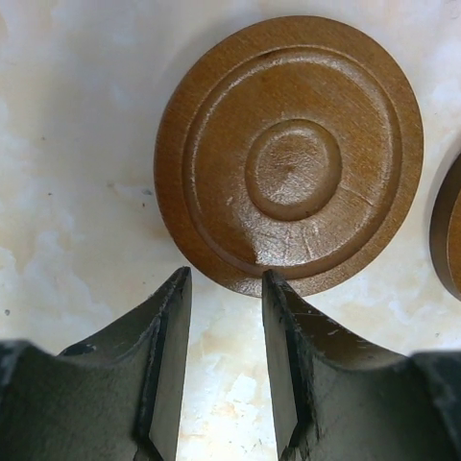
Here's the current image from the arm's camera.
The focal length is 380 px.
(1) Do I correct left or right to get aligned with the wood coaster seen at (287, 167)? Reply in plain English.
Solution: Right!
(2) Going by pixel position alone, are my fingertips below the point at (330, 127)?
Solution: Yes.
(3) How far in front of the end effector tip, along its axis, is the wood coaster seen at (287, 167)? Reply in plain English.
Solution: Something like 3.6 cm.
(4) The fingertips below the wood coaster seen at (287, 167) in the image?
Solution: Yes.
